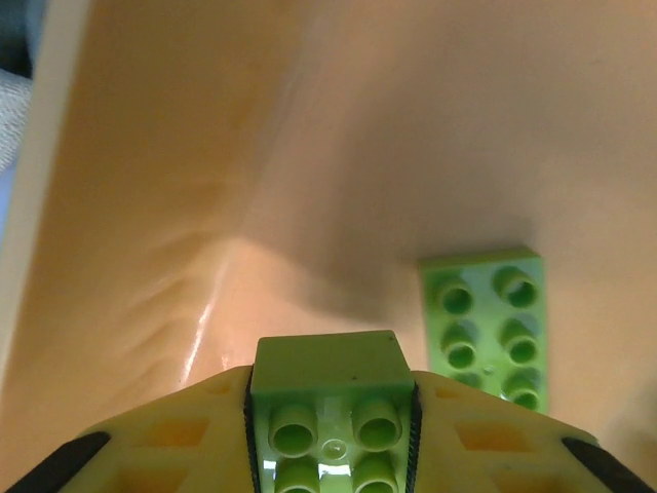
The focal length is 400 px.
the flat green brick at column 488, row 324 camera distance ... 10.8 cm
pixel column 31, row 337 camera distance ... 6.7 cm
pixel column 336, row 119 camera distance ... 10.8 cm
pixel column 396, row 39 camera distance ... 10.2 cm
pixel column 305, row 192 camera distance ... 11.6 cm
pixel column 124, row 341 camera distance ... 9.8 cm
